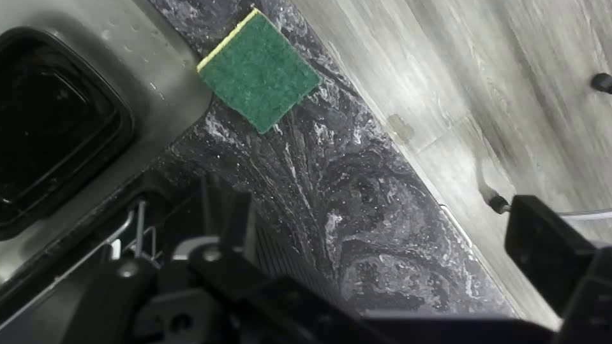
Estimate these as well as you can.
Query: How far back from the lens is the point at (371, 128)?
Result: 44.2 centimeters
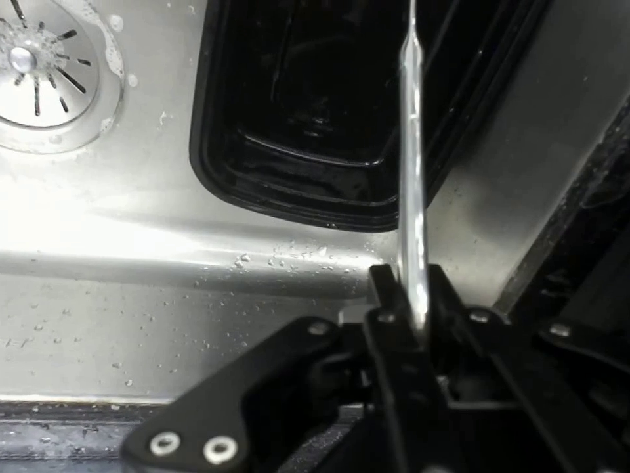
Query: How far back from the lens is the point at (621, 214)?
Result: 19.4 centimeters
